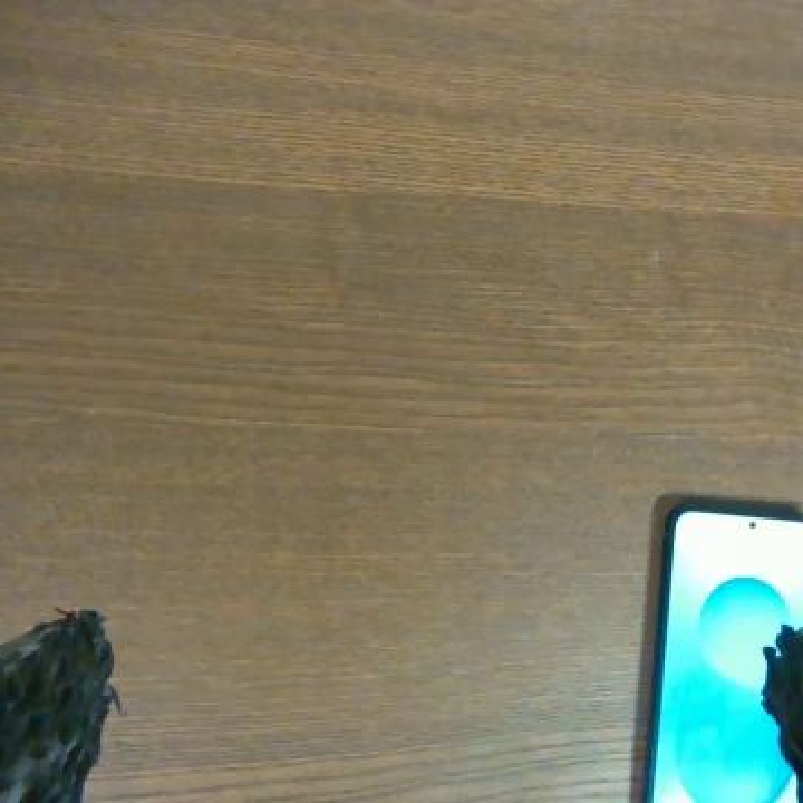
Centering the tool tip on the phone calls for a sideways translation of five inches to the right.
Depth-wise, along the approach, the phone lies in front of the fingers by seven inches.
